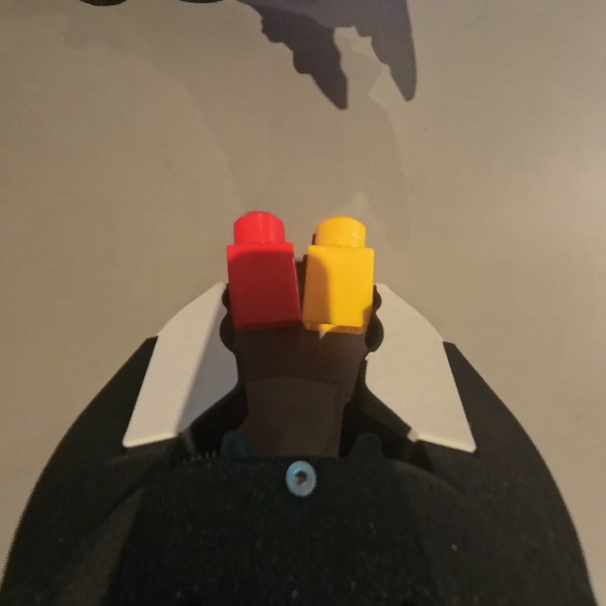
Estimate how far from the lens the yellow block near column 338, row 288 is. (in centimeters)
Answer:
Approx. 11.3cm.
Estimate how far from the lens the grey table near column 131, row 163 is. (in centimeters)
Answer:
Approx. 16.0cm.
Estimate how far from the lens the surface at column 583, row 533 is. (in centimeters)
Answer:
Approx. 13.0cm.
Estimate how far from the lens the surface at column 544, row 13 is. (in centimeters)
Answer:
Approx. 20.6cm.
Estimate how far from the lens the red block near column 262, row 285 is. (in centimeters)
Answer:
Approx. 11.2cm.
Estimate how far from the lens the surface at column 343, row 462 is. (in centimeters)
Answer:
Approx. 5.2cm.
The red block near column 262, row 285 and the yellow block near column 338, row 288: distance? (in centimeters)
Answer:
Approx. 3.4cm.
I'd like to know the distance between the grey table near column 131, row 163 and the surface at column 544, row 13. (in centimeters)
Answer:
Approx. 34.1cm.
